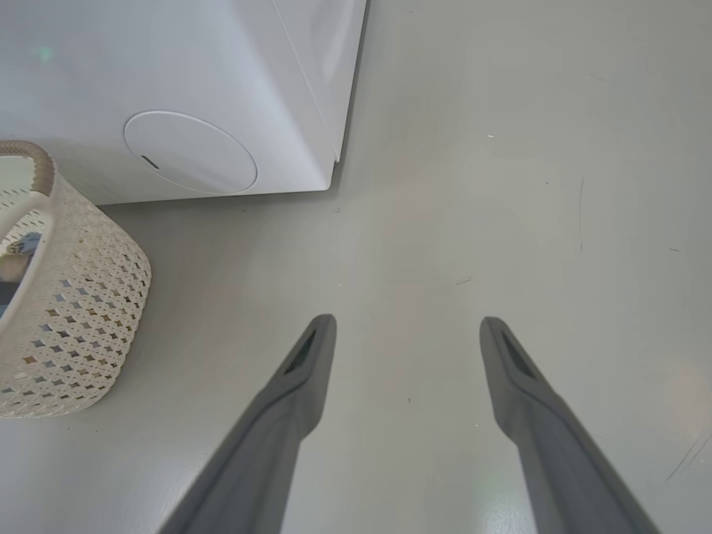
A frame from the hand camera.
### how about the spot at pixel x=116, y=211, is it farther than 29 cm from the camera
yep

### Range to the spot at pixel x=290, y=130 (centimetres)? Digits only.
28.4

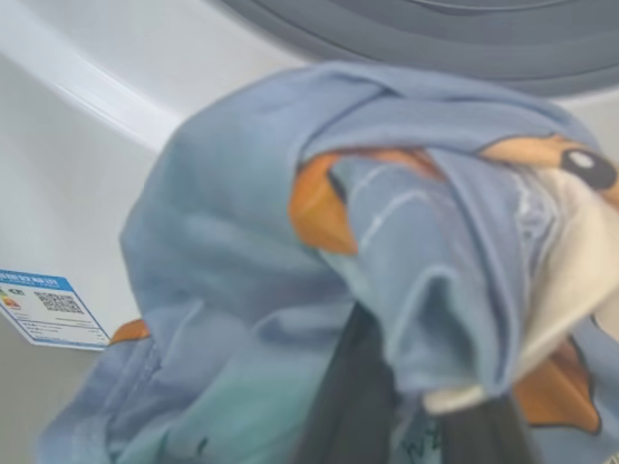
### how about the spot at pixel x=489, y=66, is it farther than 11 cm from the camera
yep

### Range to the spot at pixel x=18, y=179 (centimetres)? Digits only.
29.5

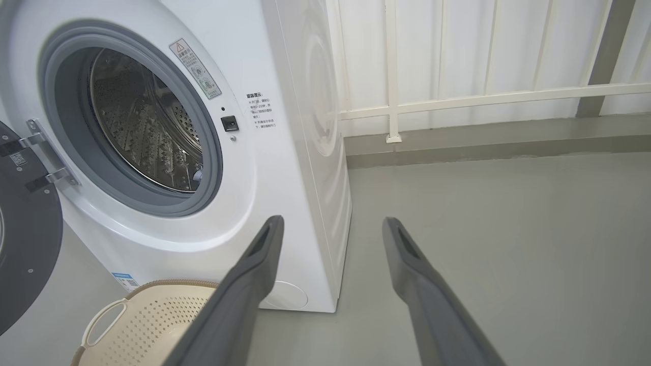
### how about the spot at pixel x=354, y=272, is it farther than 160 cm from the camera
nope

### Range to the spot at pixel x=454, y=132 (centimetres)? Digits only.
112.4

